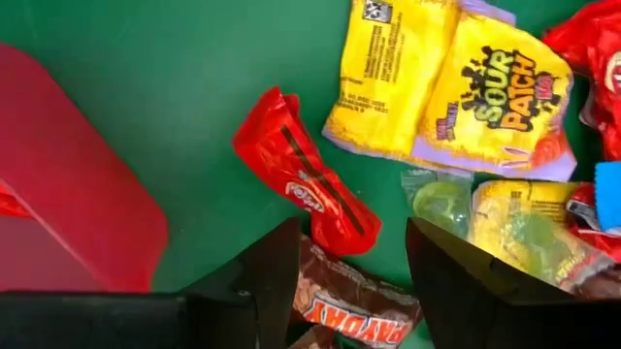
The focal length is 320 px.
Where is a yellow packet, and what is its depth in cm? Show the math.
Location: (490, 126)
Edges: (491, 171), (521, 31)
Apparent span = sqrt((521 - 491)**2 + (171 - 31)**2) = 143 px
Actual span ~ 6.4 cm
Depth = focal length * actual span / apparent span = 320 * 6.4 / 143 = 14.3 cm
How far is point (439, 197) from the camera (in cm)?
16.2
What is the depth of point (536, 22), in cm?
14.9
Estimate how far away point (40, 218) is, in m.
0.082
